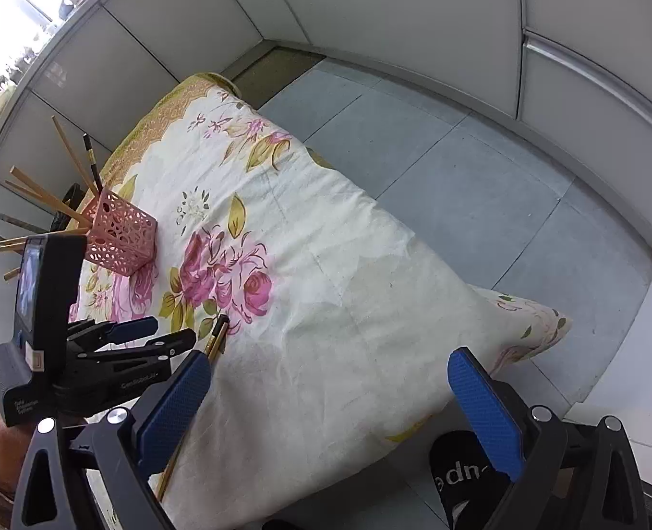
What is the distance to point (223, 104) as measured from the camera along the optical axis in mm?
409

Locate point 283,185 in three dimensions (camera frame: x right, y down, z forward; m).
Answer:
(-0.041, -0.078, 0.280)

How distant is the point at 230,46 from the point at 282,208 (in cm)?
116.4

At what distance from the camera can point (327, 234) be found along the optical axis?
0.785ft

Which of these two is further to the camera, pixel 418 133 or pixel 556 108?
pixel 418 133

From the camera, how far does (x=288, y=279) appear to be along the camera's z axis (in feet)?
0.790

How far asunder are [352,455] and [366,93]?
2.769ft

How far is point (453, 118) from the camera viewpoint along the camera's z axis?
0.600 meters

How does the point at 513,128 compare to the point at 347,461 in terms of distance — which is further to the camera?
the point at 513,128

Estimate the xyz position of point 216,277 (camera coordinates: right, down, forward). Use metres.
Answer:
(-0.107, 0.012, 0.277)

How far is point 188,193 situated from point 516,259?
54.1 centimetres

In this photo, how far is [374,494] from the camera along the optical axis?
411mm

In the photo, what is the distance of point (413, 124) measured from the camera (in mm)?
638

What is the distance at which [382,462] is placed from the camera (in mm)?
431

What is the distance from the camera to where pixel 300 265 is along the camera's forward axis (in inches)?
9.45

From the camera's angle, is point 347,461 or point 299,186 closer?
point 347,461

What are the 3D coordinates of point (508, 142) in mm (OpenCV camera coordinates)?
(403, -275, 526)

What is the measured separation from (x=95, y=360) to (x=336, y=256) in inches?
7.61

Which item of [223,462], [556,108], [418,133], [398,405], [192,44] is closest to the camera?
[398,405]

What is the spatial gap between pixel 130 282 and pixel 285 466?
0.319 meters

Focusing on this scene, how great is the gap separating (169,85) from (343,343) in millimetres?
1241

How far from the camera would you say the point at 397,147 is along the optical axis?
0.633m

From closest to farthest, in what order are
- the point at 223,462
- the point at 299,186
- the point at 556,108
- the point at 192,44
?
the point at 223,462
the point at 299,186
the point at 556,108
the point at 192,44
